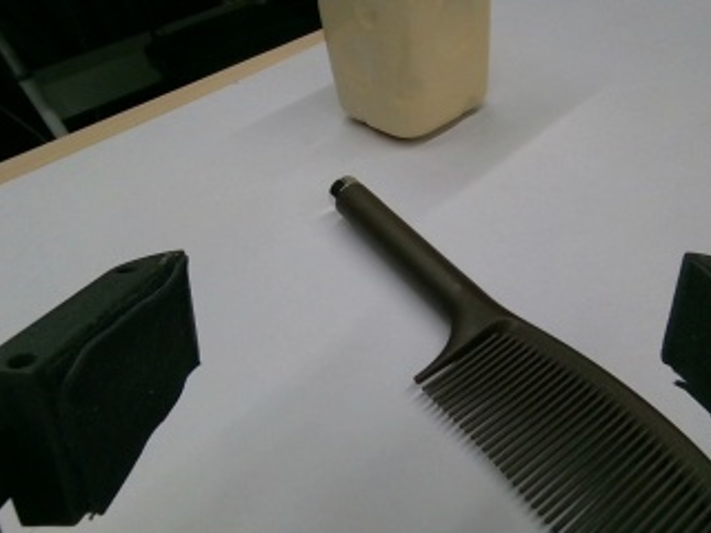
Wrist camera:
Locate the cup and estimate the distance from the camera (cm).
<407, 61>, 26 cm
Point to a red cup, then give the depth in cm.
Not in this picture
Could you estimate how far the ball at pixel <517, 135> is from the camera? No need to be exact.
Not in the image
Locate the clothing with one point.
Not in the image
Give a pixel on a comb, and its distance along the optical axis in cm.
<547, 400>, 15 cm
